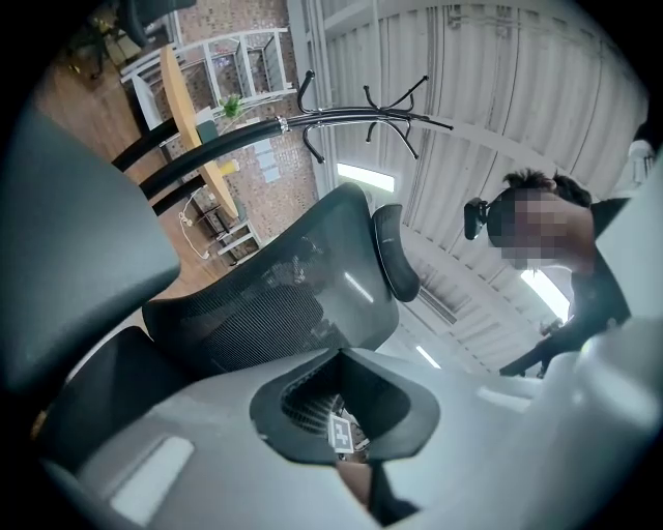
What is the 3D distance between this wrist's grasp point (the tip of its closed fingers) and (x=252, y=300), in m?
0.166

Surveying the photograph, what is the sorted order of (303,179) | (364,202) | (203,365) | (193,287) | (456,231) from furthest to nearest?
(303,179) > (456,231) > (193,287) > (364,202) > (203,365)

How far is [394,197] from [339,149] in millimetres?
1231

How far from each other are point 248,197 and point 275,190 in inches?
18.54

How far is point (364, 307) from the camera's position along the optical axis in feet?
1.325

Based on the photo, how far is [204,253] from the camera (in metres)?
1.576

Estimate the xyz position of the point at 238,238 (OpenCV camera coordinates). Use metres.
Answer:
(-1.645, -0.486, 2.420)

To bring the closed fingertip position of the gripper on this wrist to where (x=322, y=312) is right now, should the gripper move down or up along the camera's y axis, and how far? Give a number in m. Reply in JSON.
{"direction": "down", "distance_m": 0.040}

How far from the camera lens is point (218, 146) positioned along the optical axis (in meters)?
0.238

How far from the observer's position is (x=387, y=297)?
1.569ft

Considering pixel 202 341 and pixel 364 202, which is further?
pixel 364 202

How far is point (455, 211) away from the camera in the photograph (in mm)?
1523

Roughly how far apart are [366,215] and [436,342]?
3.410m

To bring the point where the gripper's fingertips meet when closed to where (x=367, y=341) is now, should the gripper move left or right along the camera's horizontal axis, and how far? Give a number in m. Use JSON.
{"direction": "right", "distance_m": 0.086}

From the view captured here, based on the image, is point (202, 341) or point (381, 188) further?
point (381, 188)

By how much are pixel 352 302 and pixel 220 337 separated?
282 mm

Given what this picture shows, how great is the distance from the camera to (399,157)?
1.724 metres

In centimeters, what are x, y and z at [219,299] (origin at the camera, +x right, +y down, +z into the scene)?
(-15.6, 4.4, 18.1)

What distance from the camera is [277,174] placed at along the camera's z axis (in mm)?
2310

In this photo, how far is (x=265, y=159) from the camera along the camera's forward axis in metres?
2.064

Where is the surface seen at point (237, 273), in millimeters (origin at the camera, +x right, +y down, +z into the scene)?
(-134, 10, 196)

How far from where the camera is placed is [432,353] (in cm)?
280.0

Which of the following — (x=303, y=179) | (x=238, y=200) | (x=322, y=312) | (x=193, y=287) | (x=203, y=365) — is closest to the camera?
(x=203, y=365)

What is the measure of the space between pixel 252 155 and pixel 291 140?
68.5 centimetres

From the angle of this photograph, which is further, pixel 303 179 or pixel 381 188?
pixel 303 179

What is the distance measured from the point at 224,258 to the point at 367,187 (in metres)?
2.387

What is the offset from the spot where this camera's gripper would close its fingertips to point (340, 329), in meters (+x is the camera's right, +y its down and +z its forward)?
(0.005, 0.094, 0.241)
